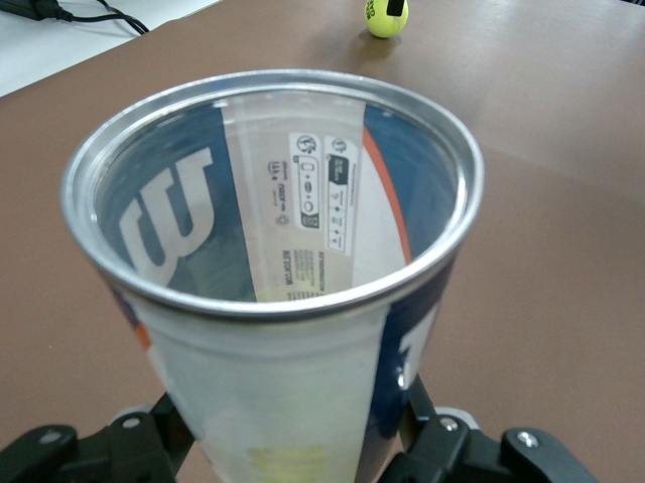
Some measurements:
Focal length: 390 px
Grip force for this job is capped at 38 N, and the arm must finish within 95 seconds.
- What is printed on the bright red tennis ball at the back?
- The tennis ball is yellow-green, not red, and it has dark markings on it.
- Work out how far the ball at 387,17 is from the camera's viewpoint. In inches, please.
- The ball at 387,17 sits about 22.5 inches away.
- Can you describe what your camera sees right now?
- A clear, open-topped container with a silver rim and blue, white and orange printing fills the middle of the view, with black gripper parts on either side of its lower end. Behind it is a brown surface with a yellow-green tennis ball near the top edge. Black cables lie on a white area in the upper left corner.
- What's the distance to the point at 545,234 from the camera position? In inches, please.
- Close to 14.5 inches.
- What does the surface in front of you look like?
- It is a smooth, plain brown surface, like a tabletop.
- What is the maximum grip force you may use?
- 38 N
